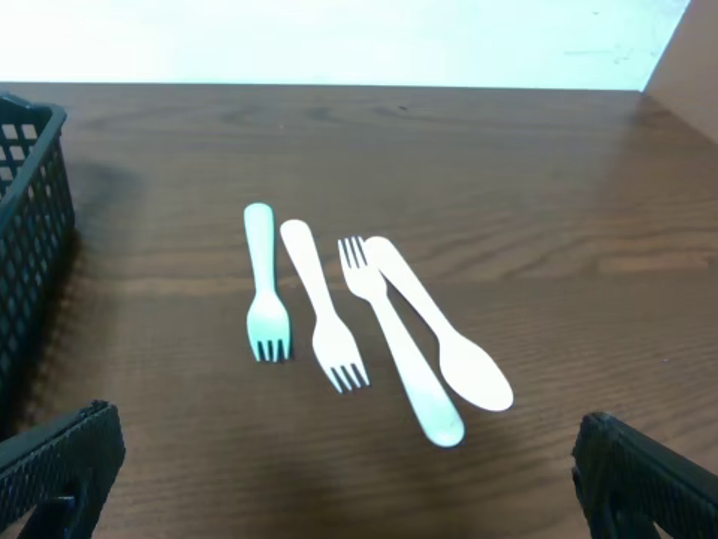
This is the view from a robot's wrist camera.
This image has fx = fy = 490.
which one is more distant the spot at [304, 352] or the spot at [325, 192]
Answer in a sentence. Measured from the camera, the farther of the spot at [304, 352] and the spot at [325, 192] is the spot at [325, 192].
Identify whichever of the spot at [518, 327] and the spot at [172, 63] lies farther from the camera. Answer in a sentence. Out of the spot at [518, 327] and the spot at [172, 63], the one further from the camera is the spot at [172, 63].
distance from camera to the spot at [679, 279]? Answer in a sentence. From where the picture was taken, the spot at [679, 279] is about 15.0 inches away.
